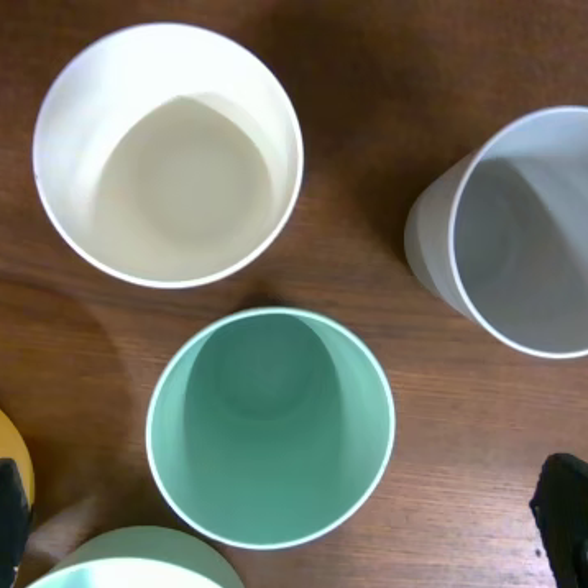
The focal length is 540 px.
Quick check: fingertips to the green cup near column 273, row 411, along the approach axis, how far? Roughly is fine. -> About 13 cm.
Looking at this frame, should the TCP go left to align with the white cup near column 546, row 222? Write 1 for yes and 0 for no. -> 0
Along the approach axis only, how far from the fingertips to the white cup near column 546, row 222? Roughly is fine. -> 15 cm in the pointing direction.
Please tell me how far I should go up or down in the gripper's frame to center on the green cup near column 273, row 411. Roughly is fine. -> It's 8 cm down in the gripper's frame.
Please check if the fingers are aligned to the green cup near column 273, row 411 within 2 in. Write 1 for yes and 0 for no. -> 0
